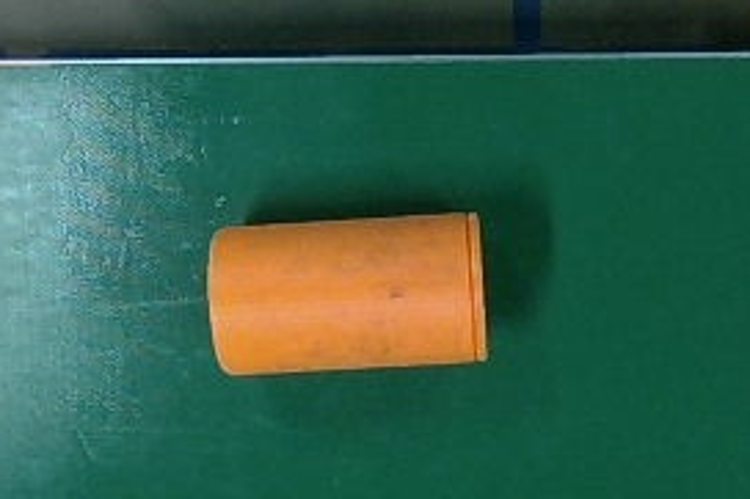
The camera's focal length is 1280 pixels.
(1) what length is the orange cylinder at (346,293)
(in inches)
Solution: close to 3.1 inches
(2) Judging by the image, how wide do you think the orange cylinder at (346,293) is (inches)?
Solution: I'd say 1.7 inches.
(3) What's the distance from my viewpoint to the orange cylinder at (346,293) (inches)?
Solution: The depth is 14.8 inches.
